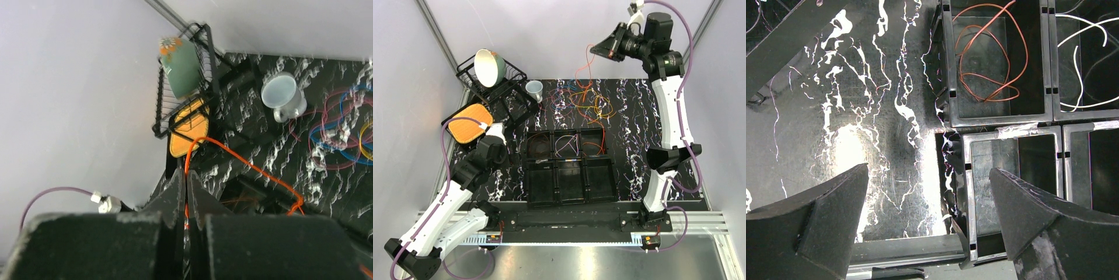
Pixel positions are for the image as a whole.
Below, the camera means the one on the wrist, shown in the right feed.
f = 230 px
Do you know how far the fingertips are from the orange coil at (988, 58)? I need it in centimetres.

23.2 cm

